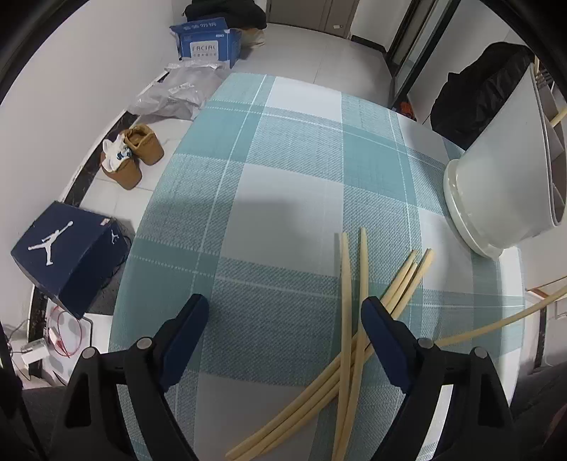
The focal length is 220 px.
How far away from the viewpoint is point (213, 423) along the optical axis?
0.301 feet

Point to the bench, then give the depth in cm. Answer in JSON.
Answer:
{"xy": [283, 184], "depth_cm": 14.8}

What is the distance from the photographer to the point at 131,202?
1.861 feet

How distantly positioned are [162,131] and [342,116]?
78.3cm

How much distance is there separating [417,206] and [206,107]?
211 mm

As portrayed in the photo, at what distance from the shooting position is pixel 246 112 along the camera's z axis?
0.558 feet

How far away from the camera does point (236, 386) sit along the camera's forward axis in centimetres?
10.3

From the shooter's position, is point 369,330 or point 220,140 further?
point 220,140

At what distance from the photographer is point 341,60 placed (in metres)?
1.094

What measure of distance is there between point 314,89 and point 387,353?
0.806ft

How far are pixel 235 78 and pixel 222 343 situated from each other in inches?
9.95

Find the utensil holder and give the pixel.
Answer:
[496,198]

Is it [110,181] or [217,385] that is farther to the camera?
[110,181]

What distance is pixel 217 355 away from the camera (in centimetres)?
10.7

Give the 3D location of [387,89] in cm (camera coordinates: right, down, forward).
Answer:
(66.5, -97.5, 102.2)

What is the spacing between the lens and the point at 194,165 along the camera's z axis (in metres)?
0.145

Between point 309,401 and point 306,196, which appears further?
point 306,196

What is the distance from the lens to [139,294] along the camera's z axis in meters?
0.110

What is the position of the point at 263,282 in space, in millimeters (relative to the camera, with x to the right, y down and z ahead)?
(-12, 23, 125)
